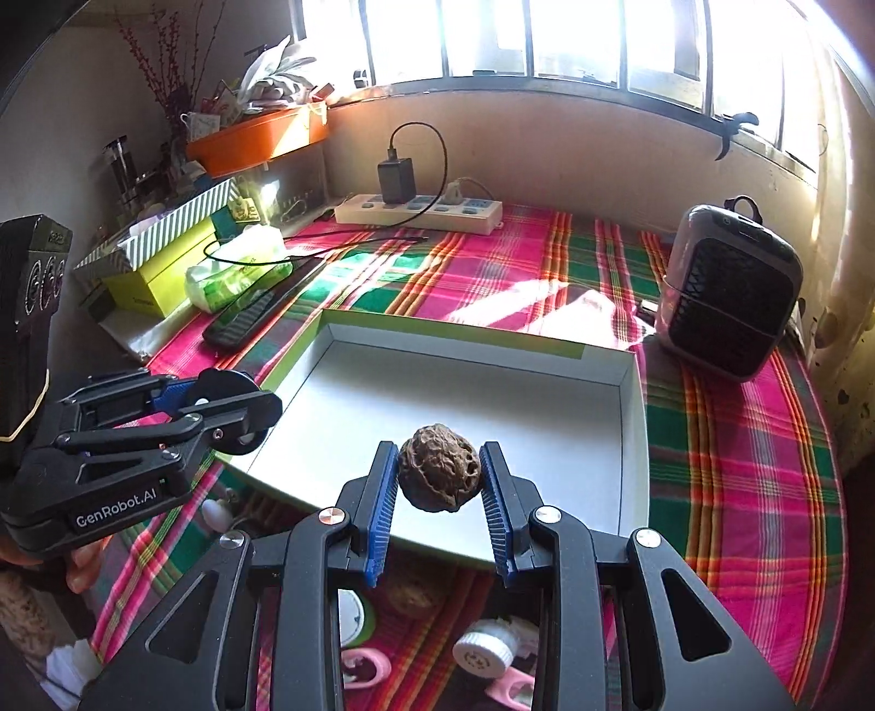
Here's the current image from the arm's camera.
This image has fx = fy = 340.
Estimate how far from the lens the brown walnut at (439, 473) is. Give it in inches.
Around 4.0 inches.
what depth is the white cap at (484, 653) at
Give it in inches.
Around 4.0 inches.
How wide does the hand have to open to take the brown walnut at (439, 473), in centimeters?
Around 2.8 centimeters.
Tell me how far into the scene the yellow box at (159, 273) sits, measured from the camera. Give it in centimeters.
Around 33.7 centimeters.
